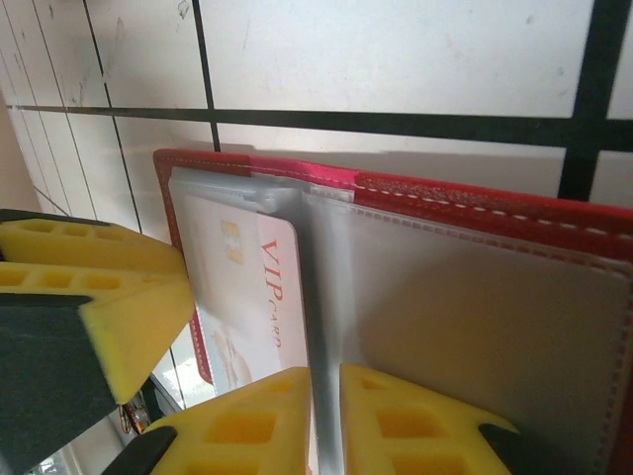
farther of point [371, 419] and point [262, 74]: Point [262, 74]
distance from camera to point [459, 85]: 2.4 inches
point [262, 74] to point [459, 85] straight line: 2.1 inches
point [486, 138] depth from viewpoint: 2.4 inches
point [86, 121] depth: 8.9 inches
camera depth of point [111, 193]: 9.2 inches
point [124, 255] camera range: 5.6 inches
